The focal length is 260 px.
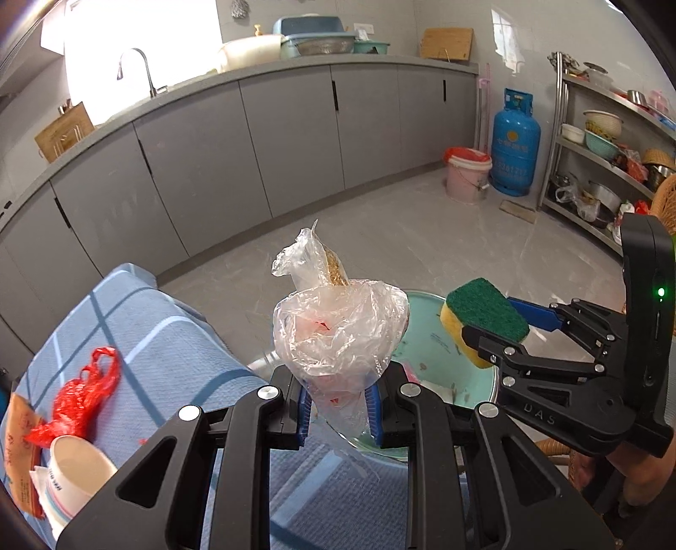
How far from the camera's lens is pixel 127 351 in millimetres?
201

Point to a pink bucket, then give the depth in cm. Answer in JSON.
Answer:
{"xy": [467, 175], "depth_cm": 112.7}

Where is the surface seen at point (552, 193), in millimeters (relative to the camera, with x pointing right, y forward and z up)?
(1299, 1092, 500)

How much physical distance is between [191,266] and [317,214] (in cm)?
66.7

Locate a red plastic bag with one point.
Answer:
(83, 391)

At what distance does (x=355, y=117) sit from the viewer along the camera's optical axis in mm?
1072

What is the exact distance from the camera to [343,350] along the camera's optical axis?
0.261 ft

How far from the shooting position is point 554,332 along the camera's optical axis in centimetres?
66.0

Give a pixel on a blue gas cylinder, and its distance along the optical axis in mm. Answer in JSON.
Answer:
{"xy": [514, 143], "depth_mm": 1065}

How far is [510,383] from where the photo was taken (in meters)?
0.101

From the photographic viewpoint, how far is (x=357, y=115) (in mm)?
1067

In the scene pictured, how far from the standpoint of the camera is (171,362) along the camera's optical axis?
192 millimetres

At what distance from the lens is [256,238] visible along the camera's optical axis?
1192mm

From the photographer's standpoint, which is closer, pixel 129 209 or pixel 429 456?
pixel 429 456

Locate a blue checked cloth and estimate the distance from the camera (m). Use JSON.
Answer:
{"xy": [169, 339], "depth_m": 0.211}

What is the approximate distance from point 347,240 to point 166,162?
2.676ft

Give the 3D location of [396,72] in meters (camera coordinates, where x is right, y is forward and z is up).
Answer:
(0.312, 1.002, 1.046)

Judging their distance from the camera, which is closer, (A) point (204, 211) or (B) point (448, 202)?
(A) point (204, 211)

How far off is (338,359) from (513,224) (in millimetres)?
1393

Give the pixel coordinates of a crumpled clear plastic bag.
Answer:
(338, 330)

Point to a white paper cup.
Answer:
(78, 470)

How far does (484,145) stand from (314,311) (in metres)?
2.050
